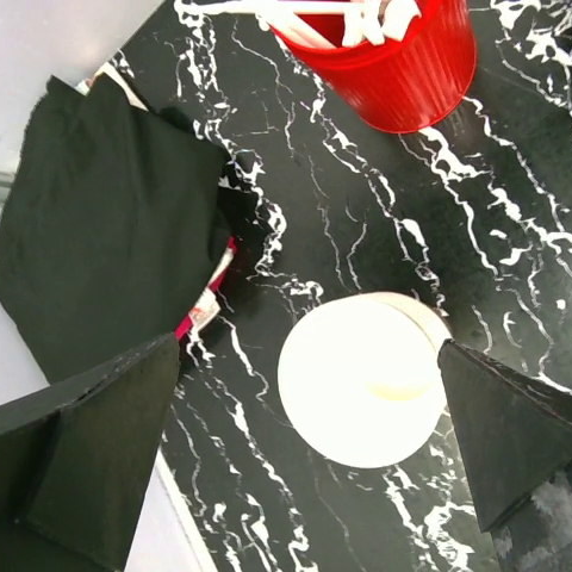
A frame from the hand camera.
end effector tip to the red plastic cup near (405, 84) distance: 0.211 m.
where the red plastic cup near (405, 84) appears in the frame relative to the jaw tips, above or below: Above.
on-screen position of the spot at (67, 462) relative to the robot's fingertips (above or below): Below.
